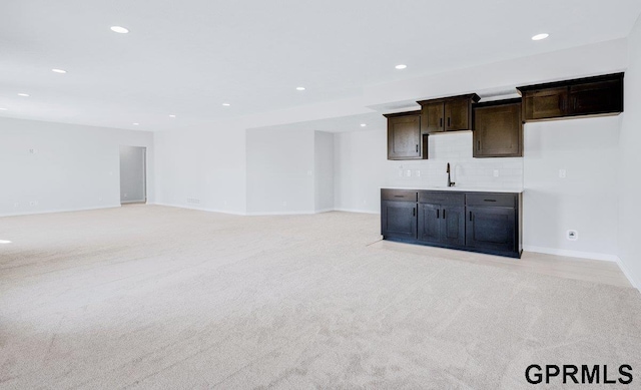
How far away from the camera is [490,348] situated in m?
2.22

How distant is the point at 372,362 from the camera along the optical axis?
81.0 inches

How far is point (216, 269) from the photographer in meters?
4.03

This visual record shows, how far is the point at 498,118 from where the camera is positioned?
4.86 metres

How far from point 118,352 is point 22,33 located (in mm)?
3507

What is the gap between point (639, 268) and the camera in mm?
3227

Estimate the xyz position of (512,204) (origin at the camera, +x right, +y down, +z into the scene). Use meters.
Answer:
(2.51, 0.12, 4.50)

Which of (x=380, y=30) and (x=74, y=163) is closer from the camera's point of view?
(x=380, y=30)

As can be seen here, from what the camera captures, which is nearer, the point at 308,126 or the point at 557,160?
the point at 557,160

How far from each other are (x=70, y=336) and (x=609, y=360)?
11.5 ft

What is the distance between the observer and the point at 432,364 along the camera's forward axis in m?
2.04

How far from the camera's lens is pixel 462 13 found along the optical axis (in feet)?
10.4

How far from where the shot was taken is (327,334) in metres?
2.41

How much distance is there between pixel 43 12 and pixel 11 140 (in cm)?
806

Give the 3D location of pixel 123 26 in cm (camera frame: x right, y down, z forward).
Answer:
(-194, -166, 339)

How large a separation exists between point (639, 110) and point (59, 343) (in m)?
5.09

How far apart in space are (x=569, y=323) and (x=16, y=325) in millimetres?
4129

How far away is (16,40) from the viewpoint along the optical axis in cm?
375

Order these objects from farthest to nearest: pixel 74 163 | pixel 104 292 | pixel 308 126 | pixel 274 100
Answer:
pixel 74 163 → pixel 308 126 → pixel 274 100 → pixel 104 292

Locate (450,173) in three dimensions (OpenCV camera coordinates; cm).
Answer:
(213, -35, 564)

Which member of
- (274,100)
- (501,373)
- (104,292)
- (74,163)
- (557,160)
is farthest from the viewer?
(74,163)

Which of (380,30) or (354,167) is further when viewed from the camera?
(354,167)

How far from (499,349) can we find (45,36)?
507 cm
